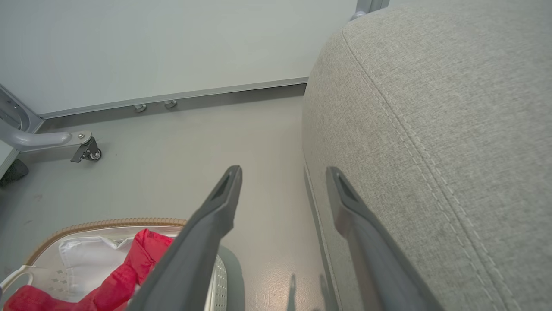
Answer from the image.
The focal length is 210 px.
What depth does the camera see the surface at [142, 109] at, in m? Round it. Roughly 0.69 meters.
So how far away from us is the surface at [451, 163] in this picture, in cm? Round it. It's roughly 12 centimeters from the lens.
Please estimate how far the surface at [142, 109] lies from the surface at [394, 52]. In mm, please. Approximately 746 millimeters.
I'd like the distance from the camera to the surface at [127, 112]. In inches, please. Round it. Somewhere near 27 inches.
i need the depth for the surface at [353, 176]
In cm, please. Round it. Somewhere near 18 centimeters.
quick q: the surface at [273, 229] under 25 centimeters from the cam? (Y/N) N
